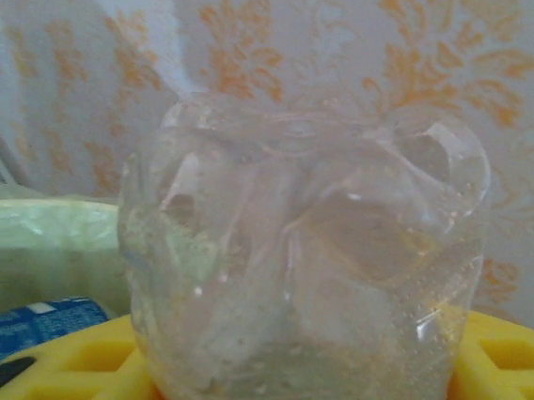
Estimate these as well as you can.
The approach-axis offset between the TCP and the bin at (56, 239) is 6 cm.
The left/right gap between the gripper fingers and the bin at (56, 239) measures 10 cm to the left.
